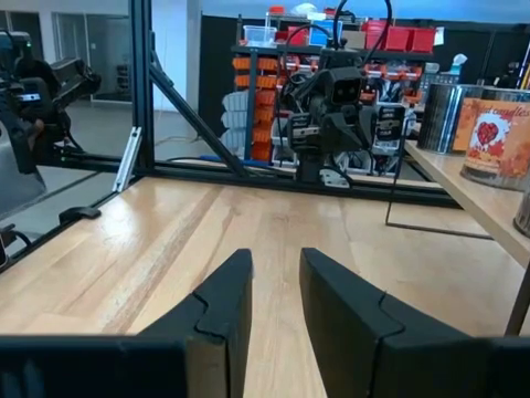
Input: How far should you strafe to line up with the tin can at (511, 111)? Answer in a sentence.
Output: The left/right displacement of the tin can at (511, 111) relative to the tool tip is 233 millimeters right.
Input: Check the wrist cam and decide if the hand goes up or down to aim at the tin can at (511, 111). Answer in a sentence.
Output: To point right at the tin can at (511, 111), the image-frame shift for the gripper is up.
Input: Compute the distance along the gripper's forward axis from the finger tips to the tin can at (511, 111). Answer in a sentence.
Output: Along where the gripper points, the separation between its tips and the tin can at (511, 111) is 228 millimeters.
